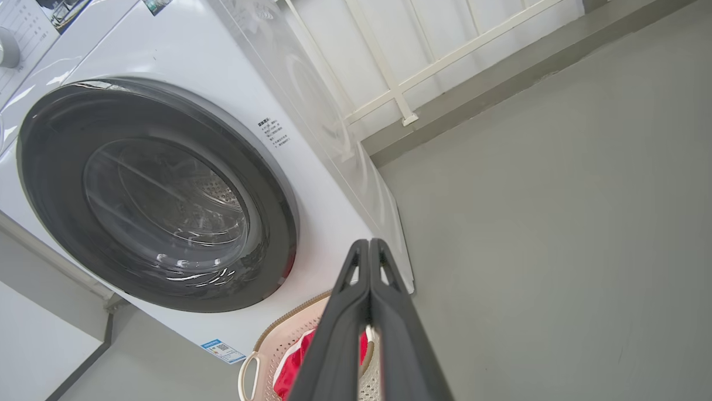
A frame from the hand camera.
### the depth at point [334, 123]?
67.6 cm

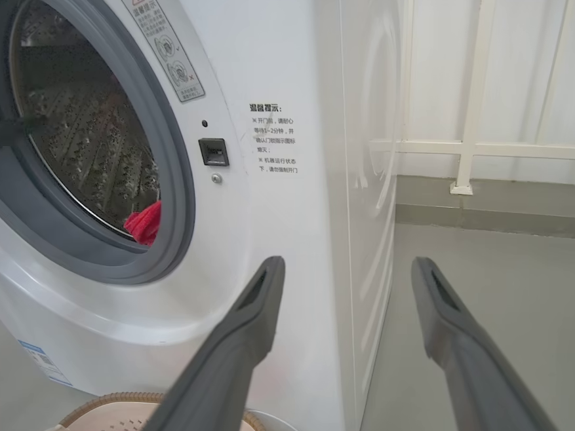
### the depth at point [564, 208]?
84.9 cm

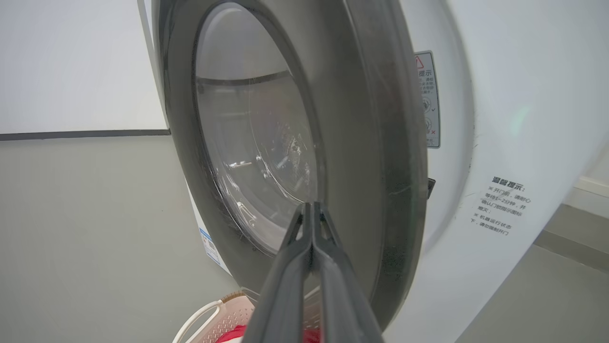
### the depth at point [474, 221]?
19.8 cm

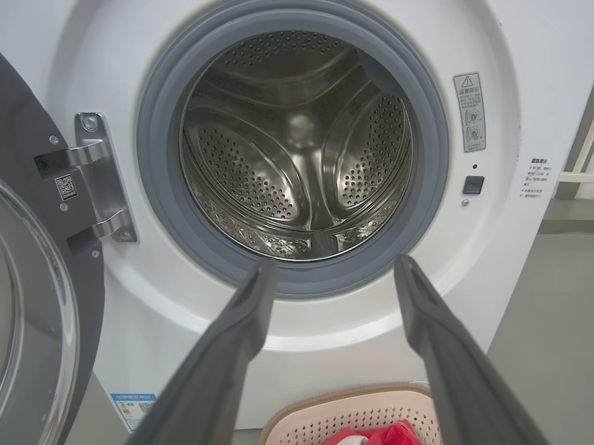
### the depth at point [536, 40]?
24.1 cm

